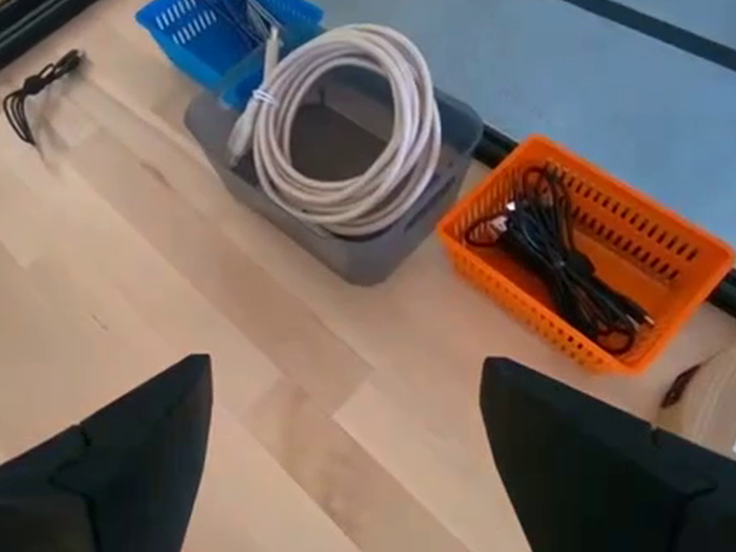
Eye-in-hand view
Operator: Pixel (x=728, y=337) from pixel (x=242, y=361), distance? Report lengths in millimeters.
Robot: 336 millimeters
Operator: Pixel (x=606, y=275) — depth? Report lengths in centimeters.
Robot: 43.3 centimeters
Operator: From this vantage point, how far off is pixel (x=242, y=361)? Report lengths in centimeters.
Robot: 41.6 centimeters
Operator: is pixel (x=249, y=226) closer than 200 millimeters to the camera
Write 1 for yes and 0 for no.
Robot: 0
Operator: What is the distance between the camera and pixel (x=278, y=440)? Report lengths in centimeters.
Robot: 38.9 centimeters
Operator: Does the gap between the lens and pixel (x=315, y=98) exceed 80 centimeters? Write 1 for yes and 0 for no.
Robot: 0
